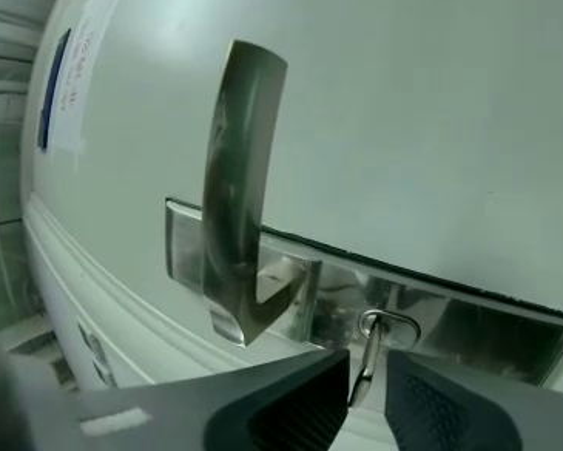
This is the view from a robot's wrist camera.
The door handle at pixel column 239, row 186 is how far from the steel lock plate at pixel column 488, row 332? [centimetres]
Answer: ~14.7 cm.
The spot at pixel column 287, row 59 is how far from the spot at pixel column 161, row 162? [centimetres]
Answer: ~13.5 cm.
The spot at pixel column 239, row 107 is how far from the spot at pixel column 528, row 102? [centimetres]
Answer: ~13.4 cm.
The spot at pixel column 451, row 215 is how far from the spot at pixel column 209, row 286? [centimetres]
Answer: ~12.1 cm.
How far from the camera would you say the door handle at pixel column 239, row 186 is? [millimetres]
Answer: ~89 mm.
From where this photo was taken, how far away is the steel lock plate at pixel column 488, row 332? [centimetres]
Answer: ~8.7 cm.
